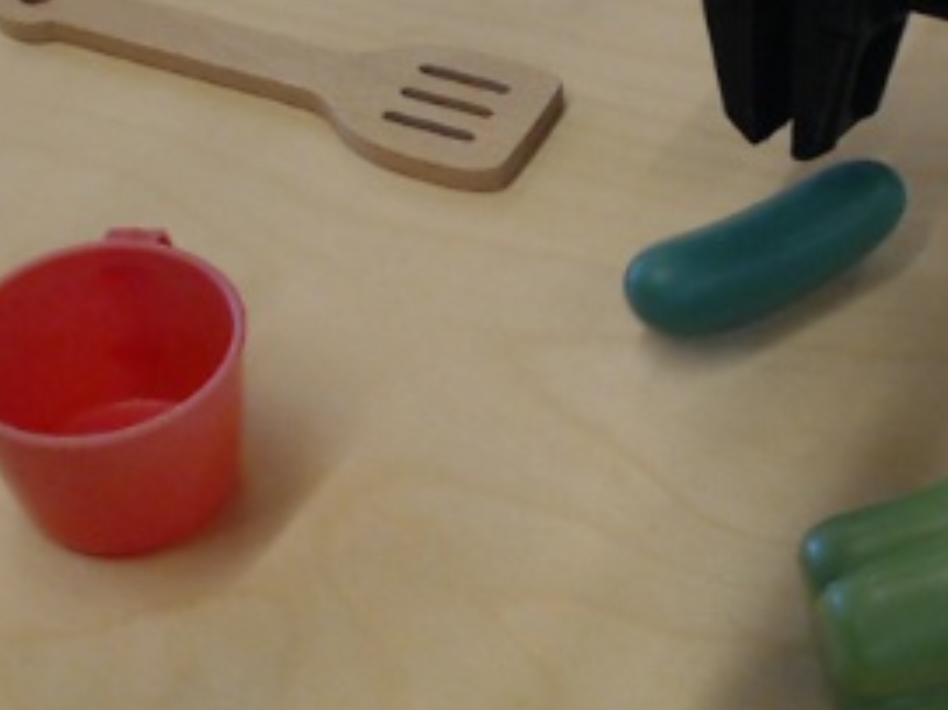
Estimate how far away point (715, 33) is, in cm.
45.9
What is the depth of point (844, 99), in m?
0.450
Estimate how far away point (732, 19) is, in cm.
45.4
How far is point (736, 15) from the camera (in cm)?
45.3
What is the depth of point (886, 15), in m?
0.443
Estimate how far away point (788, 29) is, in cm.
47.0
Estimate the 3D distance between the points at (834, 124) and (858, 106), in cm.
1.8
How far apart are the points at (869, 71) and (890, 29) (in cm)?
1.2
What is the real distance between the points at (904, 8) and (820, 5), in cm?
1.7
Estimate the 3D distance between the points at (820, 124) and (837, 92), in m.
0.010
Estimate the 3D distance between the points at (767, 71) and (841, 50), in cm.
3.0
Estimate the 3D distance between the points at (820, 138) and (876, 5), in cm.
3.4
